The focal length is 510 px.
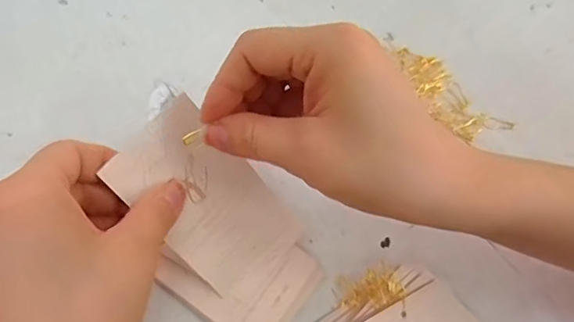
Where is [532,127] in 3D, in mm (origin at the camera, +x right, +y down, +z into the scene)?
(167, -23, 348)

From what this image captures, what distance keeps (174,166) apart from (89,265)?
7.7 cm

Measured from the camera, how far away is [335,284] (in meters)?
0.29

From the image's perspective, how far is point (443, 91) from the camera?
35.5cm

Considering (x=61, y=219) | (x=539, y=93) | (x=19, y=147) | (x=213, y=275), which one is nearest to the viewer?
(x=61, y=219)

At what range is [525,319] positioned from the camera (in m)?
0.29

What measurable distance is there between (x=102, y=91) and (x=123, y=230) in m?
0.16

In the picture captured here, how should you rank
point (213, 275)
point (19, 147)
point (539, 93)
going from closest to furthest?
1. point (213, 275)
2. point (19, 147)
3. point (539, 93)

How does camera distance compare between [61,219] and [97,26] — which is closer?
[61,219]

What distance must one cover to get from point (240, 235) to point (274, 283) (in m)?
0.03

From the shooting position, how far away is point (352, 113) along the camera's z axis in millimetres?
192

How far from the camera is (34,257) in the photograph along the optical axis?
0.605 ft

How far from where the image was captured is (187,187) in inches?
10.47

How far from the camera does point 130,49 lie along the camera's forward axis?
1.188 feet

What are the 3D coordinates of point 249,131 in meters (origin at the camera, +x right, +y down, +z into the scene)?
(-0.016, -0.013, 0.219)

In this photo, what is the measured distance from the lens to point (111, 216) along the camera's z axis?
0.25 metres

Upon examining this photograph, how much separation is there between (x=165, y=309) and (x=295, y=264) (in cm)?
7.7

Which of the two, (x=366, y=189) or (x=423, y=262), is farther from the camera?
(x=423, y=262)

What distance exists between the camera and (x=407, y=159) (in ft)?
0.64

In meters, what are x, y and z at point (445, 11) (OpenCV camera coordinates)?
(0.121, -0.115, 0.391)

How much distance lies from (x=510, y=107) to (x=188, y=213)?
232mm

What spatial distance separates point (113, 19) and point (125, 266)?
0.23m
